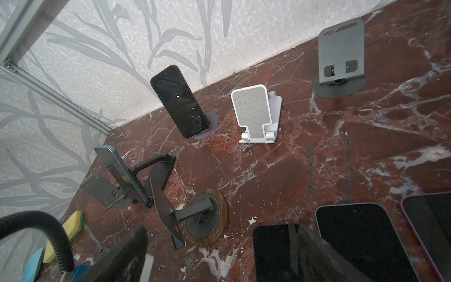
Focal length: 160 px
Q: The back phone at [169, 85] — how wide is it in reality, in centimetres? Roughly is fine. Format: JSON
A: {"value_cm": 7}
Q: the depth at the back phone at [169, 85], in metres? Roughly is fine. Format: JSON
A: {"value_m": 0.34}
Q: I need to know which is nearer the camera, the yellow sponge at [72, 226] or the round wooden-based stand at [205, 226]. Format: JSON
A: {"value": "round wooden-based stand"}
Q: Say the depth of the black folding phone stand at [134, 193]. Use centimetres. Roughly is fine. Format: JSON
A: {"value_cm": 35}
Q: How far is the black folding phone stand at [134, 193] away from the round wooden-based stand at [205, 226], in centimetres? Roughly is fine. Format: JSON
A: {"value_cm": 19}
